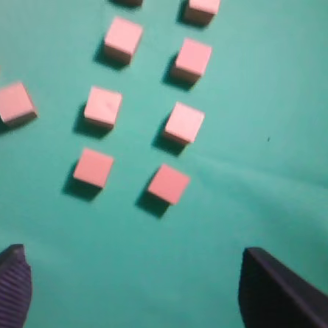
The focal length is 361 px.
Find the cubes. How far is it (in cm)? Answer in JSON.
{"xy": [102, 107], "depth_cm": 34.5}
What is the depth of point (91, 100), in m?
0.345
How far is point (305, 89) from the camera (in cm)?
40.4
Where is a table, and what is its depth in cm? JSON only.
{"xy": [282, 133], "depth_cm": 39.4}
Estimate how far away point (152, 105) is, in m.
0.378
